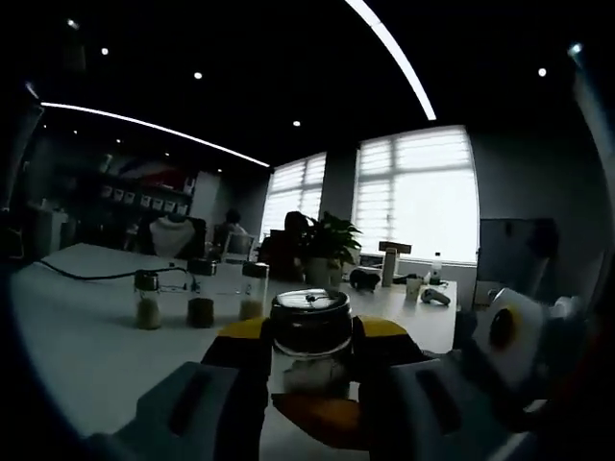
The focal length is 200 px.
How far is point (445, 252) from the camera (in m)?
1.904
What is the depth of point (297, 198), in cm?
374.5
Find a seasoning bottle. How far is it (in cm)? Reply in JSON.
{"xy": [255, 273], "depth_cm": 36.3}
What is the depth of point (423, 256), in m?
2.080
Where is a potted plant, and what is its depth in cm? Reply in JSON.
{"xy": [330, 240], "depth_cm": 98.8}
